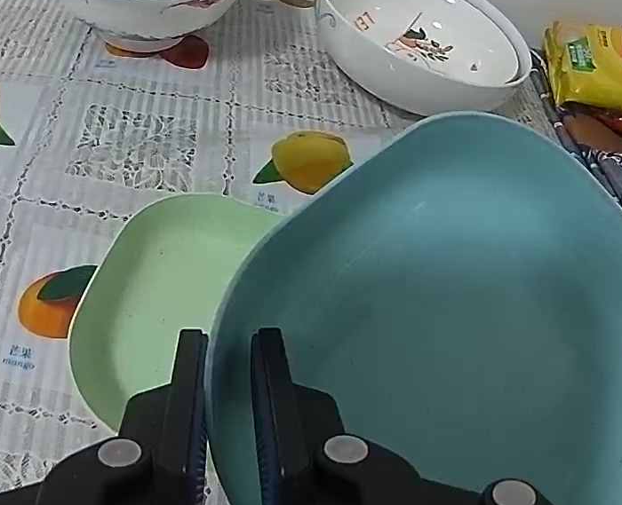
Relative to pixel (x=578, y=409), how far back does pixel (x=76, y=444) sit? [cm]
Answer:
7.4 cm
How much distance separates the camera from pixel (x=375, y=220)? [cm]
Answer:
15.0 cm
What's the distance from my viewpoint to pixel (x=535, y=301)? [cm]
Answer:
16.3 cm
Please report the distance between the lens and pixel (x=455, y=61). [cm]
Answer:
47.8 cm
